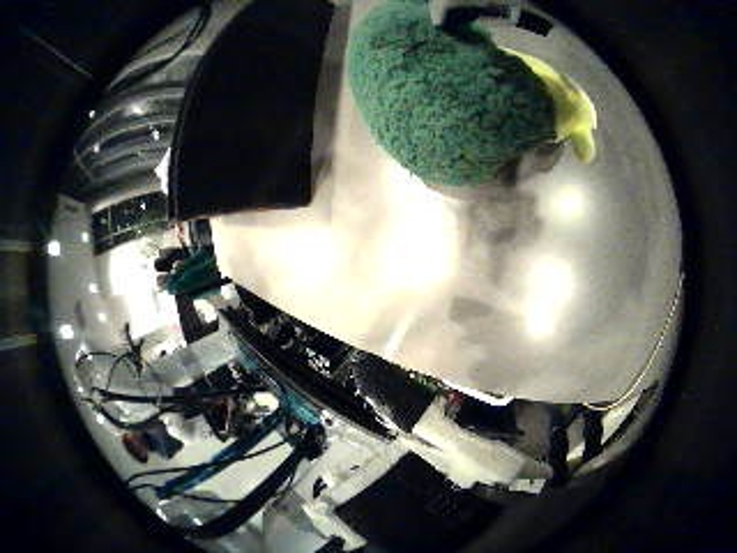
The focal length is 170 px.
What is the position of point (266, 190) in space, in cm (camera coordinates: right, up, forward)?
(-9.2, 7.6, 13.7)

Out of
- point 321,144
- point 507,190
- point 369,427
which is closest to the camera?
point 507,190

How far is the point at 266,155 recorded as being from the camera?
4.89 inches

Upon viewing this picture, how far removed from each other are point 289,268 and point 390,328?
0.560 ft

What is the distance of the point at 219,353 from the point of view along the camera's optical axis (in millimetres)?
360

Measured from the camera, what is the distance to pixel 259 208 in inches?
5.60

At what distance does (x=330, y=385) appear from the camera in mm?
253

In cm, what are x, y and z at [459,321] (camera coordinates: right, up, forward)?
(8.4, -4.4, 14.2)

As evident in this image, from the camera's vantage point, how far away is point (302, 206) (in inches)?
7.24

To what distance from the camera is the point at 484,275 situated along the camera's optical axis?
0.399 feet

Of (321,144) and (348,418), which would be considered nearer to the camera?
(321,144)

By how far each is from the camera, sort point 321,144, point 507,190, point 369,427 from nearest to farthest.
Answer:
1. point 507,190
2. point 321,144
3. point 369,427

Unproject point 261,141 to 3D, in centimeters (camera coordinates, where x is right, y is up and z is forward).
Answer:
(-9.3, 11.7, 11.5)

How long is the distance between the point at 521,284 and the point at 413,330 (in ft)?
0.359

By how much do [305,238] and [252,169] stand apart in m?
0.107

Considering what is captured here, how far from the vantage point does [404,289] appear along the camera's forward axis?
6.40 inches

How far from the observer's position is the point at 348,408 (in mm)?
214

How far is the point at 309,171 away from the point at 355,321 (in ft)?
0.609

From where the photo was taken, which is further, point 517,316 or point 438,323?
point 438,323

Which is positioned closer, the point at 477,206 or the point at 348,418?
the point at 477,206

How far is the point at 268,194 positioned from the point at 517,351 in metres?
0.274

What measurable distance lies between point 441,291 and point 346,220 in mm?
115

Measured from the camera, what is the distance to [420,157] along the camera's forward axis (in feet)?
0.232
